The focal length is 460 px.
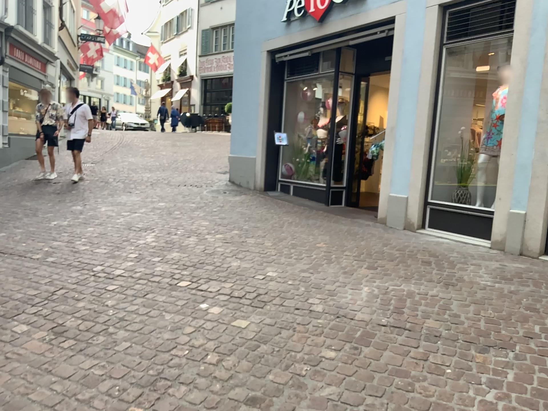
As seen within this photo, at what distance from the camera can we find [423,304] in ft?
10.3

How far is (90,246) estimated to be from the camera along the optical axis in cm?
466

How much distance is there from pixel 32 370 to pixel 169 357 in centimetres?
74

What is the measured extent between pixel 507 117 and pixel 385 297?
245cm

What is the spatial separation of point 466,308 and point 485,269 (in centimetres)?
93

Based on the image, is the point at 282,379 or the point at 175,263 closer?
the point at 282,379

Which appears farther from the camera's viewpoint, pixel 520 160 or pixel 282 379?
pixel 520 160

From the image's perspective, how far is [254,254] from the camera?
4340mm

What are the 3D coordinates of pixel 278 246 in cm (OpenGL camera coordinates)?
(9, -41, -462)

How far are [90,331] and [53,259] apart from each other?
1696 mm

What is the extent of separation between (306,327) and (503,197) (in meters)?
2.79

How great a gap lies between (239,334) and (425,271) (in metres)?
1.81

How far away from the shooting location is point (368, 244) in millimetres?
4711

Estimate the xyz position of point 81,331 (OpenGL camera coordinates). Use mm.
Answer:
(-1191, -798, -2895)

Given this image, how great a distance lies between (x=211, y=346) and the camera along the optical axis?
2.65m

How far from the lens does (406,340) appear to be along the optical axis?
266cm

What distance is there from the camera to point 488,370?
2330 mm

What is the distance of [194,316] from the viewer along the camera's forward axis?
9.98 feet

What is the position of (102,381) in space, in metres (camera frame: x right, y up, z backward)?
(-0.86, -0.91, -2.37)

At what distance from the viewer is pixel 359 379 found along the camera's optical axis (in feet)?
7.56
